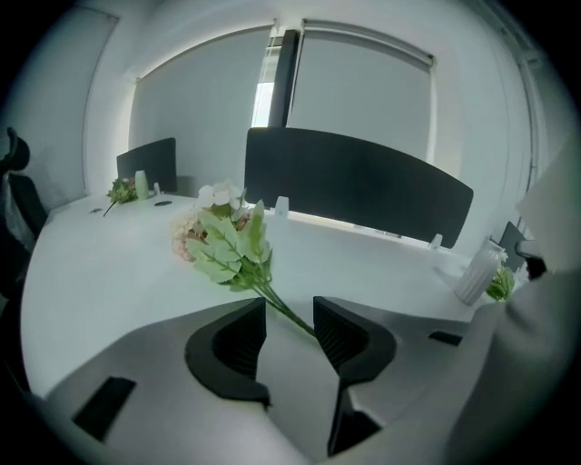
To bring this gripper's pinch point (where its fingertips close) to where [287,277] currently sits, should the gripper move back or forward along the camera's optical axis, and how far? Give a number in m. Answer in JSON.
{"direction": "forward", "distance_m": 0.075}

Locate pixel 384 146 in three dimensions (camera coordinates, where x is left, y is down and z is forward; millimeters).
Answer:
(-249, -226, 286)

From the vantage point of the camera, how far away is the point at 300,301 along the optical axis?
5.88 inches

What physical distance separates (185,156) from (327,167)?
29.33 inches

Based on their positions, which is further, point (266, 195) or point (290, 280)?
point (266, 195)

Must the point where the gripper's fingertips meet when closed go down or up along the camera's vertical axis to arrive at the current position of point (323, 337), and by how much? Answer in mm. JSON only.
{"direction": "down", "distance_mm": 21}

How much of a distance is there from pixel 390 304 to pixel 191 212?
29.6 centimetres

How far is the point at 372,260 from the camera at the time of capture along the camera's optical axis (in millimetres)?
257

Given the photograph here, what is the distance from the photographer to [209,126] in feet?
1.67

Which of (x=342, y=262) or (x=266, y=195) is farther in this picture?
(x=266, y=195)

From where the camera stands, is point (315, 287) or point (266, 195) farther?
point (266, 195)

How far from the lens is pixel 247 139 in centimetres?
34.9

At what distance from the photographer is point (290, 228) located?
0.34 m

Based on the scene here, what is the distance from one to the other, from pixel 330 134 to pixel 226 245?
1.175 feet

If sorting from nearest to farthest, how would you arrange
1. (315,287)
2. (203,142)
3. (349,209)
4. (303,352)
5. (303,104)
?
(303,352)
(315,287)
(349,209)
(303,104)
(203,142)

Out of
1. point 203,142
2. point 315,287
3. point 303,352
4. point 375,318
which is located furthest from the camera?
point 203,142

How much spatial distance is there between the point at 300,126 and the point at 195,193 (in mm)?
634

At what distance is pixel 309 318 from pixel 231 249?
113mm

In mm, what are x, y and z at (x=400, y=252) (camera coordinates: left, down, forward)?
(-296, 56, 307)

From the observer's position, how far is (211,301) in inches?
5.04

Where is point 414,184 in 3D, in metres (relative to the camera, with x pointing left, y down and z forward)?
(-0.356, -0.136, 0.303)

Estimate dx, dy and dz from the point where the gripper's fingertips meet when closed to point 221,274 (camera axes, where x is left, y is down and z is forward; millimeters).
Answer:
(83, -6, 29)

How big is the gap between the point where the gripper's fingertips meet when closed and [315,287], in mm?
72

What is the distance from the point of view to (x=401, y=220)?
351 mm

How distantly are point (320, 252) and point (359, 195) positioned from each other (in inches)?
8.58

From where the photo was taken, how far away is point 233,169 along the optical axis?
574 millimetres

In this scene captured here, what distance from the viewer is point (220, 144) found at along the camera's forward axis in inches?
21.21
